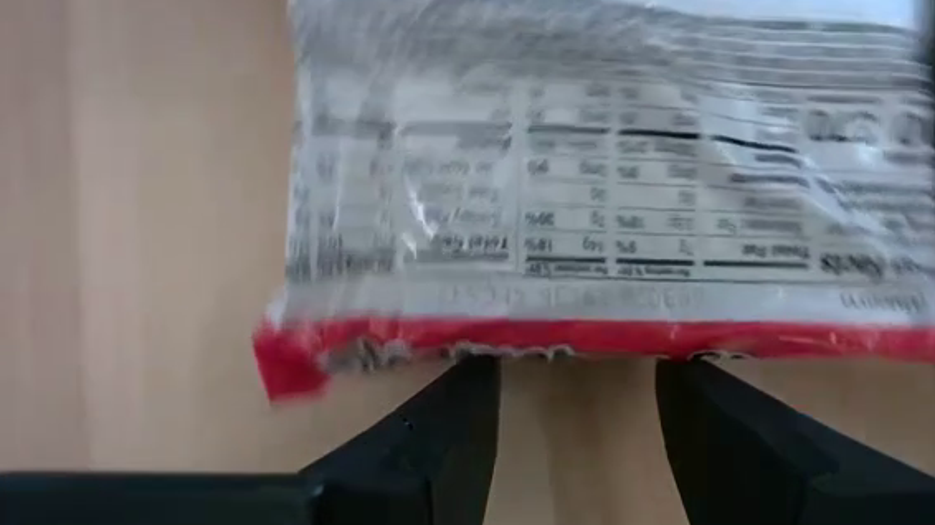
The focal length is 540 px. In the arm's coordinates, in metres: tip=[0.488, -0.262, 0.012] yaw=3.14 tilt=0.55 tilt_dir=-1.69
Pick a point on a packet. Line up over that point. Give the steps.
Packet: pixel (613, 202)
Spot straight below the gripper: (576, 364)
Offset right in the picture ≈ 0.004 m
Offset up in the picture ≈ 0.028 m
Picture right, in the arm's axes = (cos(yaw), sin(yaw)) = (cos(3.14), sin(3.14)) = (-1.000, 0.002)
Picture up, in the arm's axes = (-sin(yaw), cos(yaw)) = (-0.002, -1.000)
Move = offset right * picture right + offset up * picture up = 0.004 * (-1.000, 0.002) + 0.028 * (-0.002, -1.000) = (-0.004, -0.028) m
New position = tip + move = (0.488, -0.262) + (-0.004, -0.028) = (0.484, -0.290) m
Length of the move = sqrt((-0.004)^2 + (-0.028)^2) = 0.028 m
Lined up before moving (within 0.02 m)? 0.028 >= 0.02, so no
